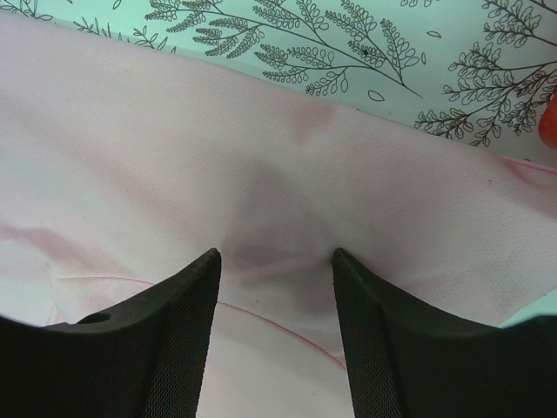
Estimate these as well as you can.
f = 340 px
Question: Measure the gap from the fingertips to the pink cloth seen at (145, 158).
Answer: ~8 cm

